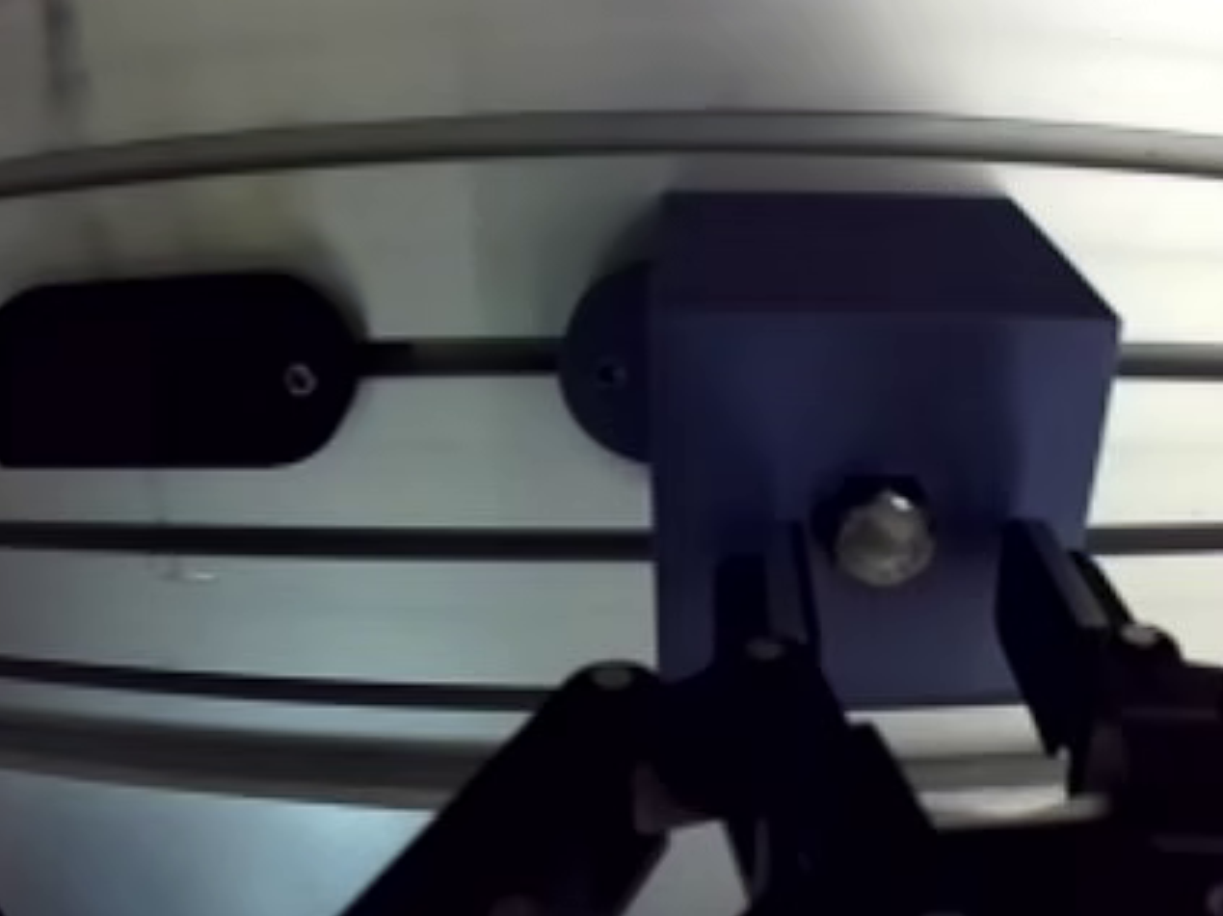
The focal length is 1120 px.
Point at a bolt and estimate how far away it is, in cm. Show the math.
Pixel: (883, 538)
Edges: (843, 568), (926, 515)
Apparent span = √((926 - 843)² + (568 - 515)²) = 98 px
Physical span ≈ 1.6 cm
Distance from the camera = focal length × physical span / apparent span = 1120 × 1.6 / 98 = 18.3 cm
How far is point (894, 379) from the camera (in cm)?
17.0
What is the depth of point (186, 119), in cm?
21.5
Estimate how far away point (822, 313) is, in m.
0.165
